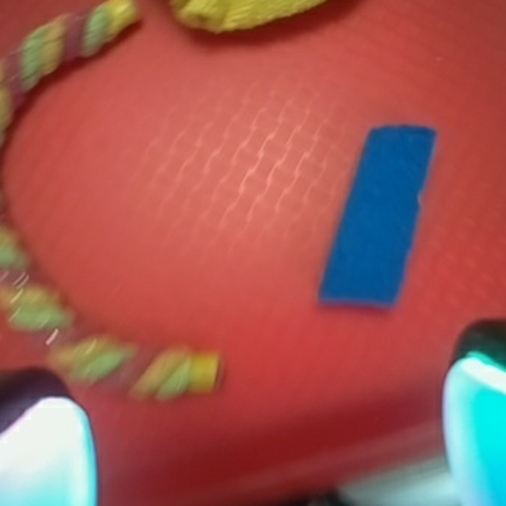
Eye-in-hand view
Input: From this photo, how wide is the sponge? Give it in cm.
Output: approx. 2.7 cm
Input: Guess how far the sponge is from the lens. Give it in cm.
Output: approx. 18.0 cm
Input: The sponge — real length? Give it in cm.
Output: approx. 7.0 cm
